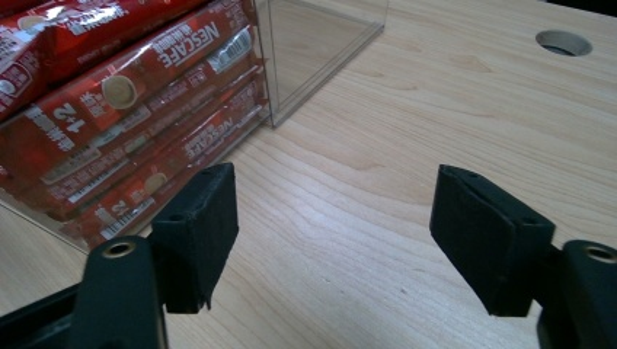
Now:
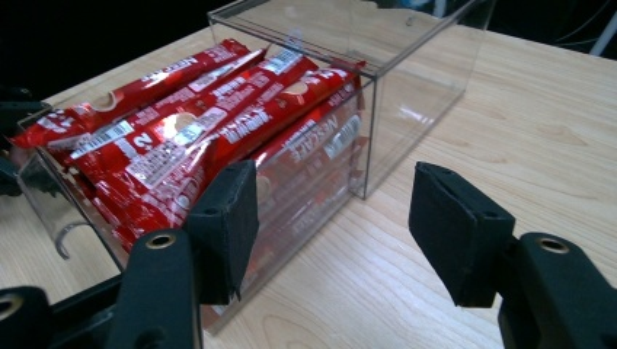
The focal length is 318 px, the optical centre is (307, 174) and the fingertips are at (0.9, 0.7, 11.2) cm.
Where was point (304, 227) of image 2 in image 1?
[202, 150]
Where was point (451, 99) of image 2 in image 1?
[370, 35]
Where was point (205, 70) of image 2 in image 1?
out of view
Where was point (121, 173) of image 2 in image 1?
out of view
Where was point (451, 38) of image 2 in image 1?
out of view
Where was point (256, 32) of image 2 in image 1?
out of view
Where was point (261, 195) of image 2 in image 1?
[125, 99]
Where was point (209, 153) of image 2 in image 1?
[44, 41]
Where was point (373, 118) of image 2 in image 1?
[272, 38]
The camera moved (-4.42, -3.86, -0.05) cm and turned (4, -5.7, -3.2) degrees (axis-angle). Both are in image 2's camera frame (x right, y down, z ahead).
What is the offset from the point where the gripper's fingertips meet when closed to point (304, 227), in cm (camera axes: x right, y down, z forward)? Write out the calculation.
In image 1: (202, 150)
Lens distortion: small
Corrected for the turn = (202, 150) rotated by (-4, 5.7, 3.2) degrees = (237, 168)
Parallax in x = 237 - 304 = -67 px
Pixels from centre = 237 - 307 = -70 px
Depth = (focal length · move right - pixels from centre · move ahead) / parallax = (318 · (-4.42) - (-70) · (-0.05)) / (-67) = (-1405.56 - 3.5) / (-67) = -1409.06 / (-67) = 21.0 cm
Right of the camera = (x - centre x) · depth / focal length = (304 - 307) · 21.0 / 318 = -0.2 cm
Down from the camera = (y - centre y) · depth / focal length = (227 - 174) · 21.0 / 318 = 3.5 cm
From the fingertips = (right, down, depth) - fingertips = (-0.2, 3.5, 21.0) - (0.9, 0.7, 11.2) = (-1.1, 2.8, 9.8) cm
If I closed now, would that point be between the fingertips? no
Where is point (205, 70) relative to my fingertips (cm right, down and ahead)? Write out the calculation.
In image 1: out of view, so can't triangulate
Estimated depth ≈ 21.2 cm
Right of the camera = (x - centre x) · depth / focal length = (205 - 307) · 21.2 / 318 = -6.8 cm
Down from the camera = (y - centre y) · depth / focal length = (70 - 174) · 21.2 / 318 = -6.9 cm
From the fingertips = (right, down, depth) - fingertips = (-6.8, -6.9, 21.2) - (0.9, 0.7, 11.2) = (-7.7, -7.6, 10.0) cm
If I closed now, would that point be between the fingertips? no
